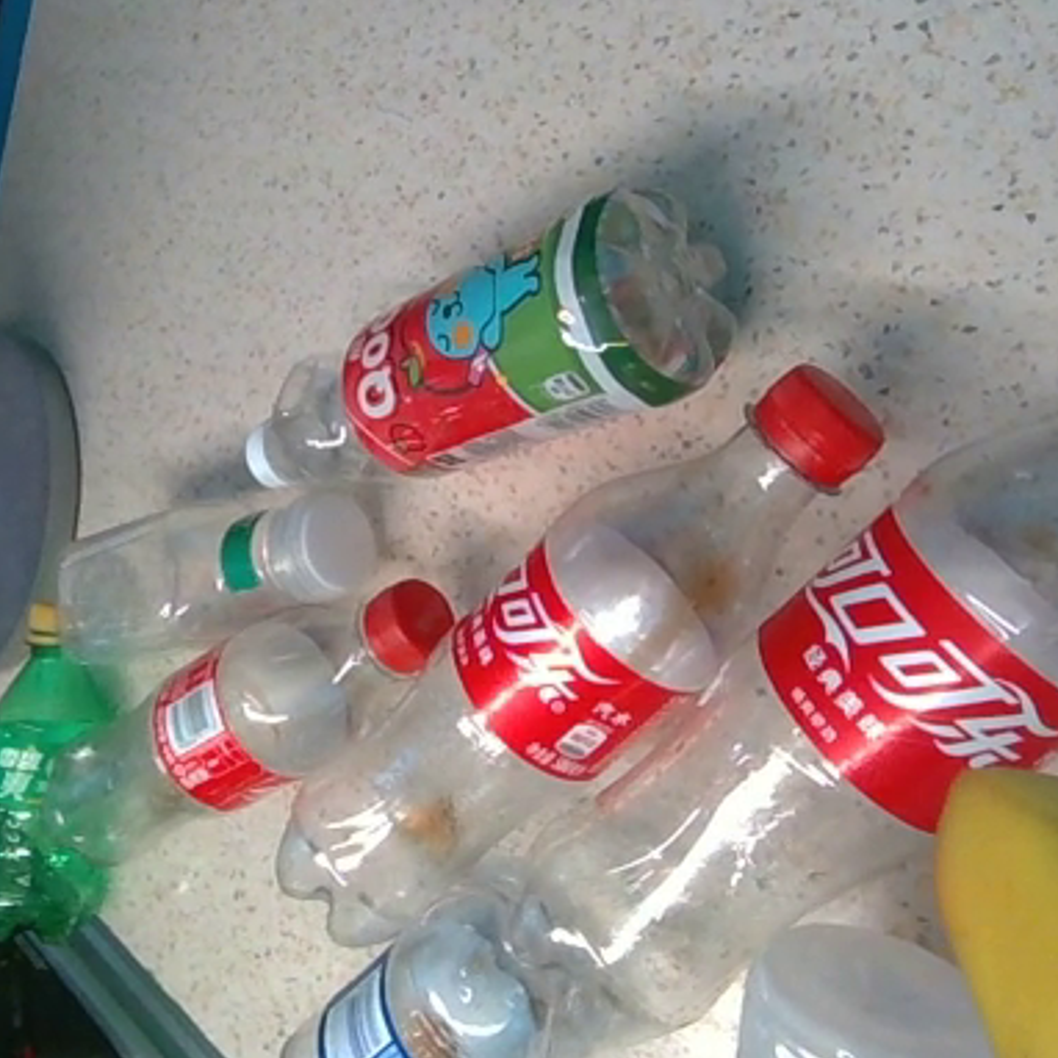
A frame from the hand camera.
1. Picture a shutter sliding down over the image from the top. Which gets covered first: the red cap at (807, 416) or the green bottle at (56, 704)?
The red cap
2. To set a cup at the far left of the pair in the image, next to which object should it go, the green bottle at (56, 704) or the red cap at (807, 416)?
The green bottle
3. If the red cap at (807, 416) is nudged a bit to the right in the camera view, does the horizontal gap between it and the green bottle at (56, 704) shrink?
No
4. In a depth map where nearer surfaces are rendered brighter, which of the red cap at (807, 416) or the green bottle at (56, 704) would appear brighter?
The red cap
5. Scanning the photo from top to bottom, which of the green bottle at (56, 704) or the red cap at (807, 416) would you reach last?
The green bottle
